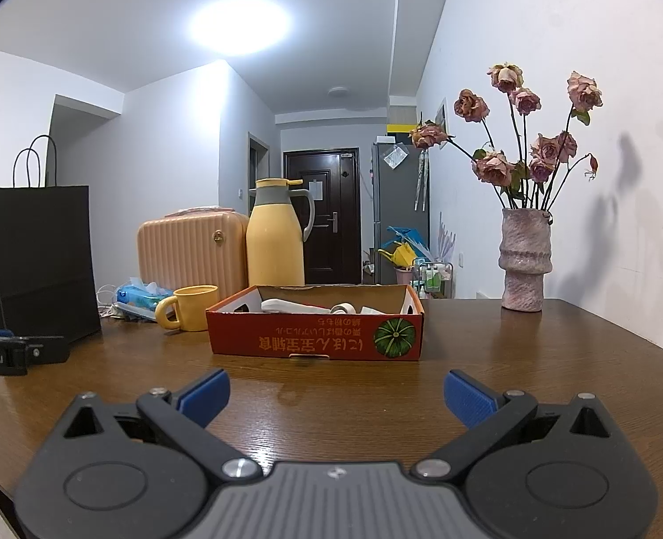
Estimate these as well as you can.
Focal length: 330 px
Is it the point at <383, 480> or the point at <194, 42> that's farther from the camera? -> the point at <194, 42>
What's the distance from my viewpoint to the shallow red cardboard box located at <315, 336>? -> 1.5 feet
Give me the range from the camera to the point at <109, 125>. -> 9.6 feet
Depth to the point at <450, 181>, please. -> 7.3 feet
